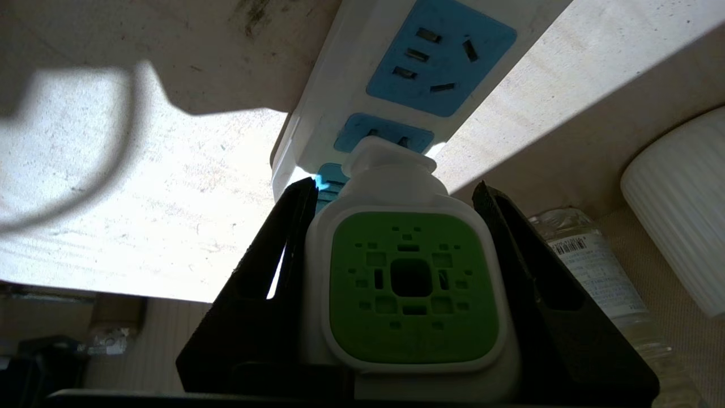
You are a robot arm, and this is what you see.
nearer the camera? pixel <311, 274> or the power strip at <442, 51>
Pixel <311, 274>

Measure the straight-line distance from the power strip at <442, 51> to pixel <447, 166>.
Approx. 9 centimetres

Pixel <447, 166> is how far from the camera?
Approx. 20 centimetres

Pixel <702, 134> — depth?
Approx. 19 centimetres

Is pixel <343, 334> or is pixel <460, 16> the farther one from the camera?
Pixel <460, 16>

Tell me the distance between pixel <343, 334> and pixel <460, 16>.
Approx. 9 centimetres

What's the distance to pixel <255, 111> from the camera position?
Approx. 15 centimetres

How far is it from pixel <255, 111> over to pixel <311, 274>?
Approx. 9 centimetres

